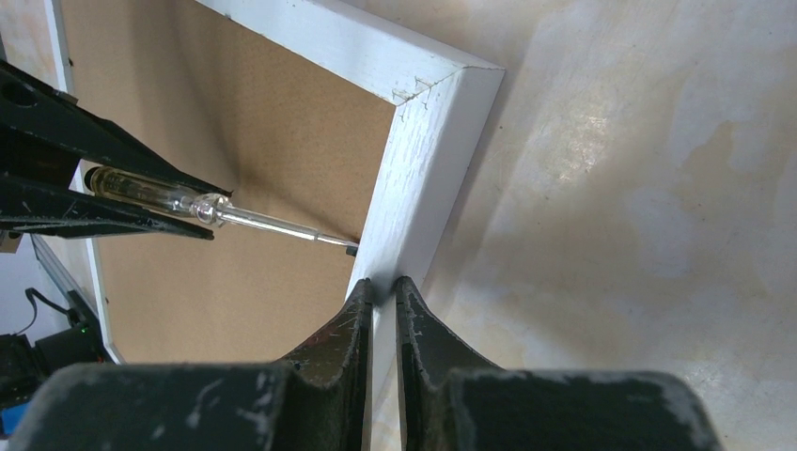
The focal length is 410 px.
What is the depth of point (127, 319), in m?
0.41
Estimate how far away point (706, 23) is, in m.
0.09
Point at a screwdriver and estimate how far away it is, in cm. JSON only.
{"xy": [115, 183], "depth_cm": 17.2}
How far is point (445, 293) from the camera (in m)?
0.16
